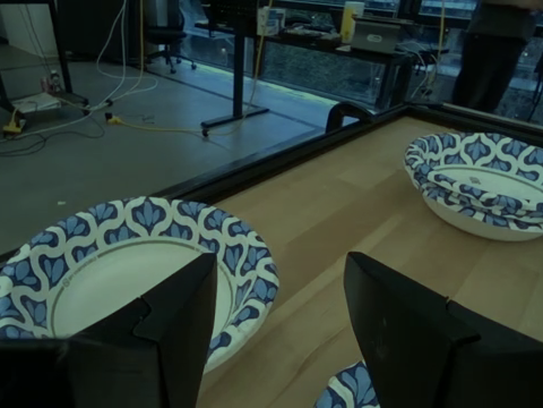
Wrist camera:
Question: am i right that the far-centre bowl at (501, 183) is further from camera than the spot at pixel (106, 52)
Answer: Nope.

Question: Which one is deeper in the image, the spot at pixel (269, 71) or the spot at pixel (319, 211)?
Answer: The spot at pixel (269, 71).

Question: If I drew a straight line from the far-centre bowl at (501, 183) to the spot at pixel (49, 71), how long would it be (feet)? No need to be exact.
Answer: About 13 feet.

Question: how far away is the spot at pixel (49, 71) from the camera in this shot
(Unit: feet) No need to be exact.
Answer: About 11 feet.

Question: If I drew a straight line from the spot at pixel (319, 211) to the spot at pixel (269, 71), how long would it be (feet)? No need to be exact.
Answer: About 12 feet.

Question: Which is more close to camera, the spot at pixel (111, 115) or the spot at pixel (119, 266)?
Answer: The spot at pixel (119, 266).

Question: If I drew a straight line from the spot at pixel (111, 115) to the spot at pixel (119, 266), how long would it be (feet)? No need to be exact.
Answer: About 10 feet.

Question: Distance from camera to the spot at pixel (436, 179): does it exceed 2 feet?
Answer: Nope.

